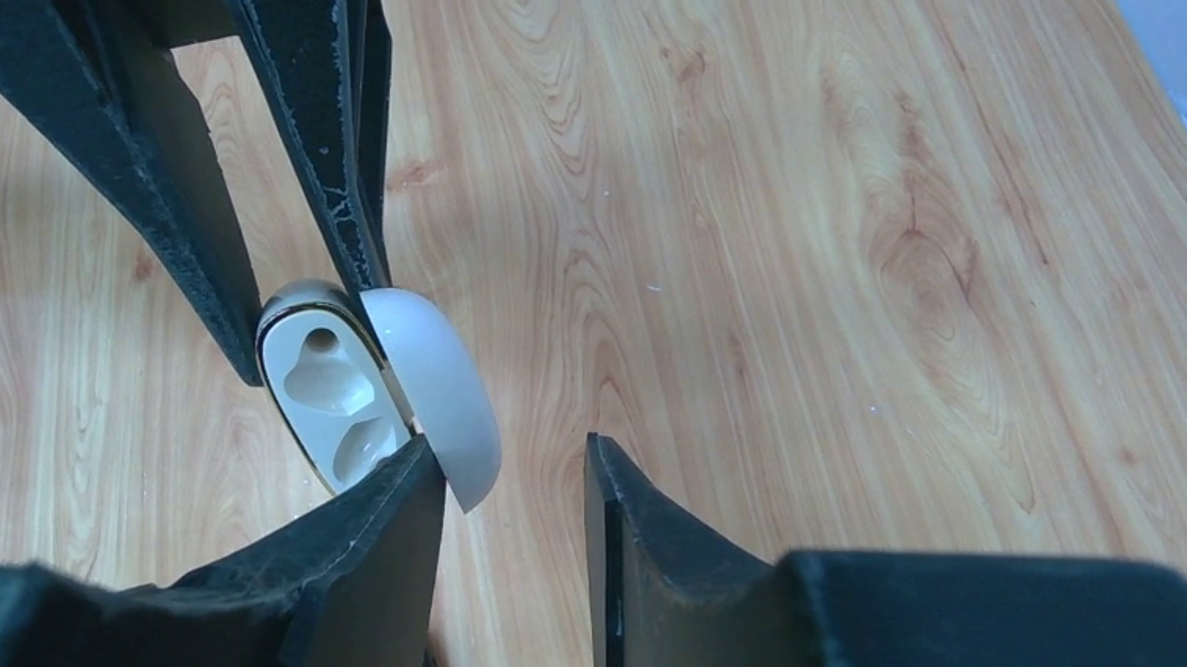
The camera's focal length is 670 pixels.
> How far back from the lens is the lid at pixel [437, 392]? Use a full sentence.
The range from the camera to the lid at pixel [437, 392] is 124 mm.
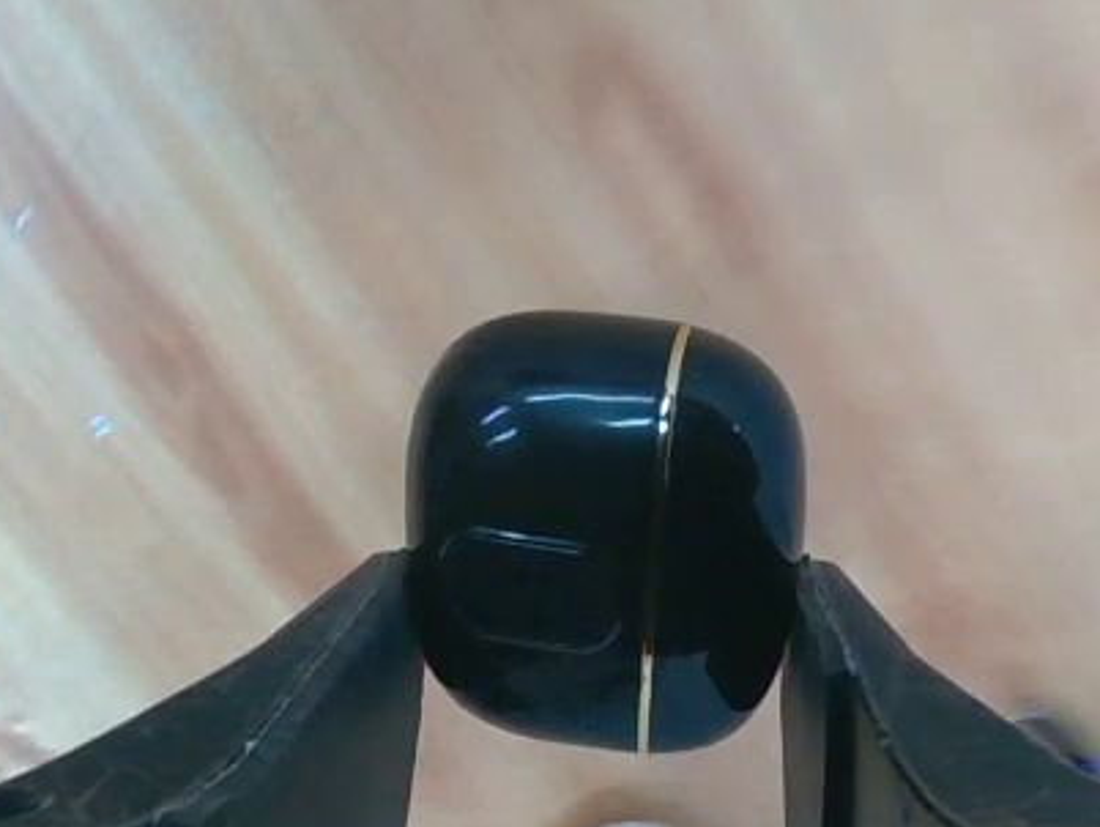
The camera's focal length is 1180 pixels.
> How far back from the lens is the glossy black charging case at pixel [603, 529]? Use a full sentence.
The range from the camera to the glossy black charging case at pixel [603, 529] is 123 mm.
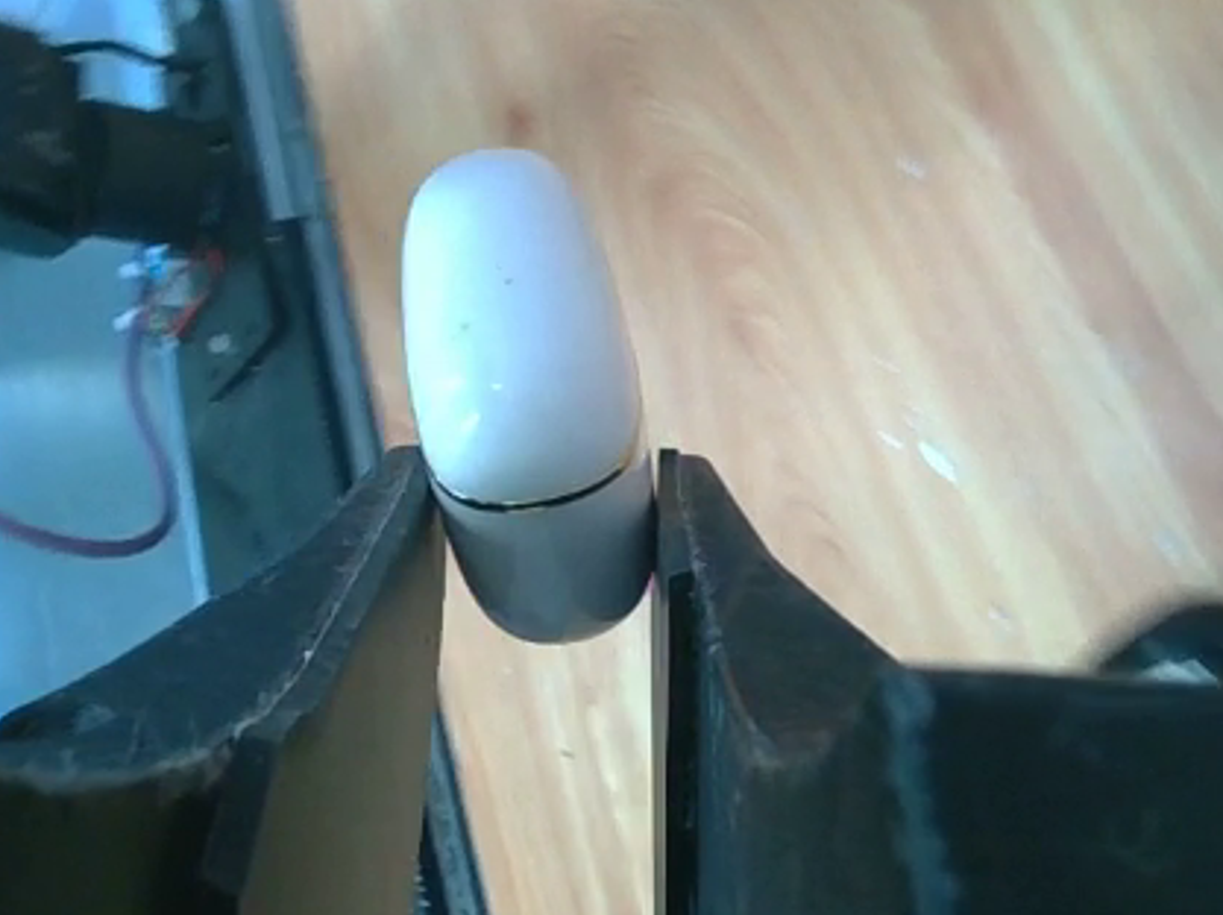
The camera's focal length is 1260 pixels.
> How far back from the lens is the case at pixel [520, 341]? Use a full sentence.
The range from the camera to the case at pixel [520, 341] is 119 mm.
